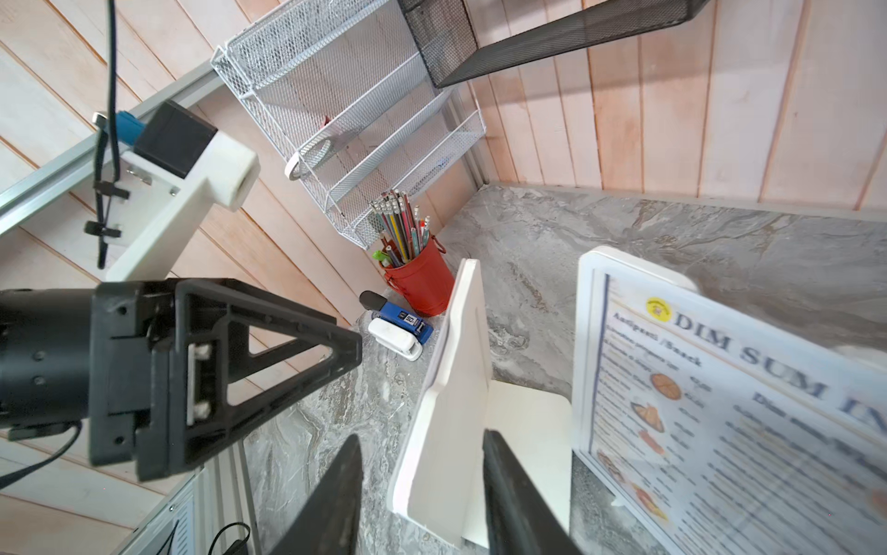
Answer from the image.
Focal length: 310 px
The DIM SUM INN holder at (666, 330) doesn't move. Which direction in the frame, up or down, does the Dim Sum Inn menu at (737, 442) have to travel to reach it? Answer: up
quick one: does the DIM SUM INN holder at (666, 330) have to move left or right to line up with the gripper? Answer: left
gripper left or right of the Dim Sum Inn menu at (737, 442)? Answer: left
